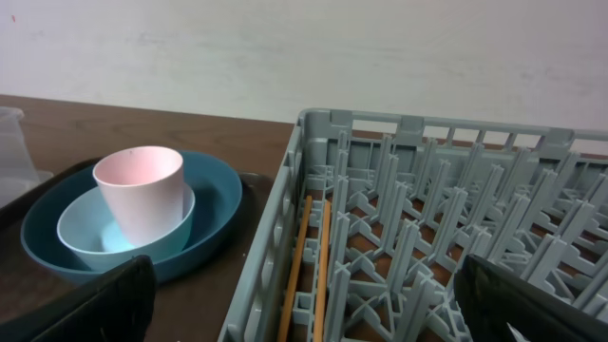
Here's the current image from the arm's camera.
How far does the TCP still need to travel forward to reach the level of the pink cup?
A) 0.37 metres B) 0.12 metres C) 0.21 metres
C
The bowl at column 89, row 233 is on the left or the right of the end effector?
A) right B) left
B
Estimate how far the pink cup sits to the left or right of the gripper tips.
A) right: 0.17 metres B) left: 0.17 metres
B
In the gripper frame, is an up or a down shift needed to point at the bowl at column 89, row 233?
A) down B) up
A
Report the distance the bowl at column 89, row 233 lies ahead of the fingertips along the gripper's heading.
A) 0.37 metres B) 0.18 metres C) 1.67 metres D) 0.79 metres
B
